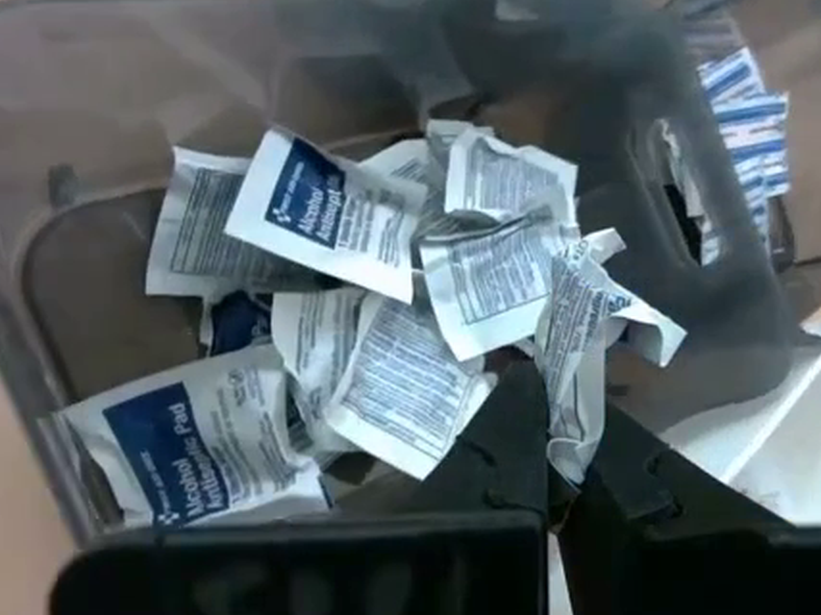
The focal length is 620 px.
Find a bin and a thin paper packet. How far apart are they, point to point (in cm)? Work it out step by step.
Bin: pixel (62, 81), depth ≈ 11.4 cm
Thin paper packet: pixel (323, 214), depth ≈ 16.6 cm
Offset in the image plane ≈ 3.9 cm
Depth offset = 16.6 - 11.4 = 5.2 cm
Total distance = sqrt(offset in the image plane^2 + depth offset^2) = sqrt(3.9^2 + 5.2^2) = 6.5 cm
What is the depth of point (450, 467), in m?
0.069
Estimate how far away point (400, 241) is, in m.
0.172
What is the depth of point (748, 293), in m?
0.212
